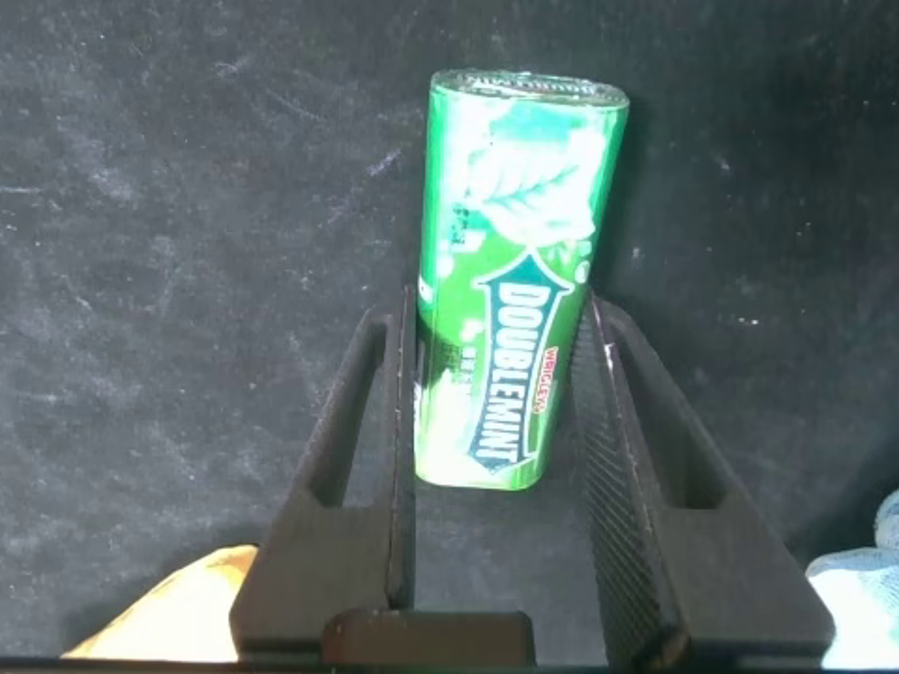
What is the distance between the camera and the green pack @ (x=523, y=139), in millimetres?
93 millimetres

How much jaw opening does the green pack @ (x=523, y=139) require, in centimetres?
2.9 centimetres

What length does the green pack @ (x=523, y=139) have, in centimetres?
8.2 centimetres

